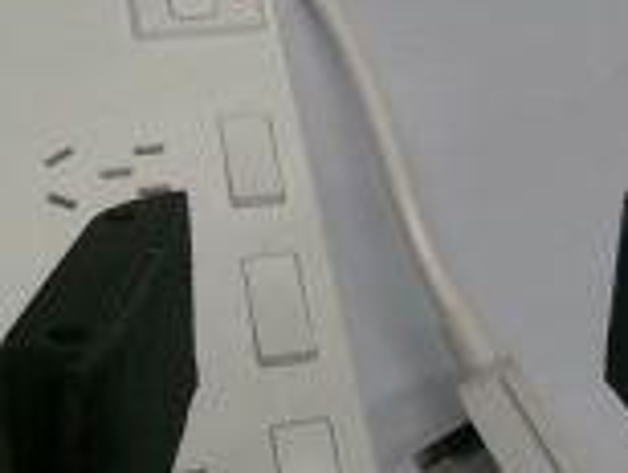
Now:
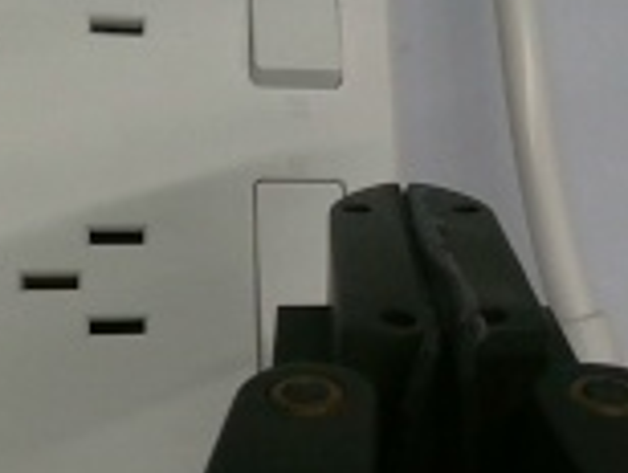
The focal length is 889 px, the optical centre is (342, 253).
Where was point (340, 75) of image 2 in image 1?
[284, 196]
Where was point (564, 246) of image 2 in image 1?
[438, 271]
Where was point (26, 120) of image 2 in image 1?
hidden
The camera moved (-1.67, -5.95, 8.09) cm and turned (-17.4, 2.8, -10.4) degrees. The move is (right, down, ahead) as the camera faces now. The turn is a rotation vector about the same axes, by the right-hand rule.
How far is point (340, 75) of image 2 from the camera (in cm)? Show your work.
Same point in image 1: (284, 196)
Lens distortion: small
With the camera's turn undone = (284, 196) rotated by (17.4, -2.8, 10.4) degrees = (272, -104)
Disparity in y = -104 - 75 = -179 px
Pixels from centre = -104 - 253 = -357 px
Depth = (focal length * move down - pixels from centre * move ahead) / disparity = (889 * (-5.95) - (-357) * 8.09) / (-179) = (-5289.55 - (-2888.13)) / (-179) = -2401.42 / (-179) = 13.4 cm
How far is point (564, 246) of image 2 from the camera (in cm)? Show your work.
Same point in image 1: (438, 271)
Lens distortion: small
With the camera's turn undone = (438, 271) rotated by (17.4, -2.8, 10.4) degrees = (417, 10)
Disparity in y = 10 - 246 = -236 px
Pixels from centre = 10 - 253 = -243 px
Depth = (focal length * move down - pixels from centre * move ahead) / disparity = (889 * (-5.95) - (-243) * 8.09) / (-236) = (-5289.55 - (-1965.87)) / (-236) = -3323.68 / (-236) = 14.1 cm
